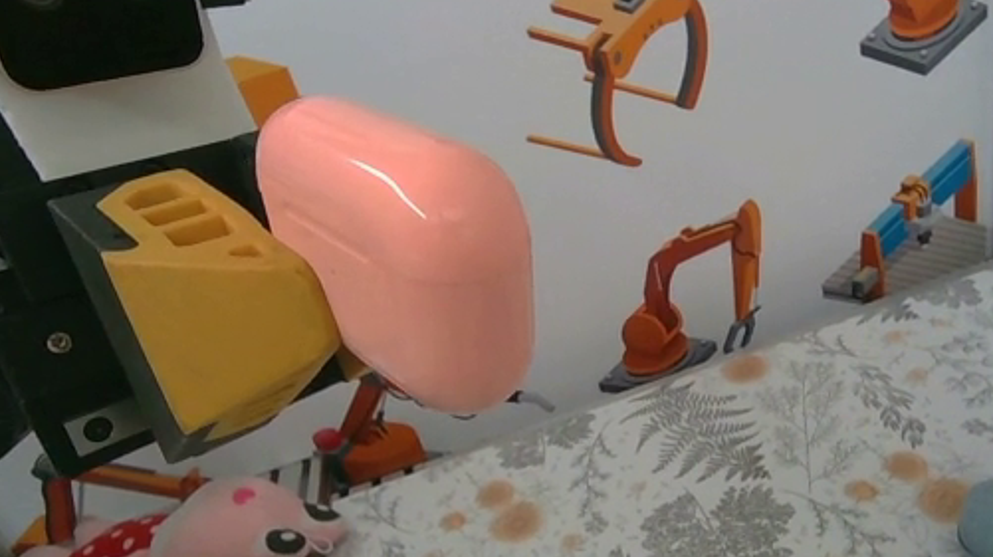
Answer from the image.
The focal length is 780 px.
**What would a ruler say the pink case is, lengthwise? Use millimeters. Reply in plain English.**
Around 59 millimetres, longest side.

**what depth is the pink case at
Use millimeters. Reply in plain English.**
Somewhere near 107 millimetres.

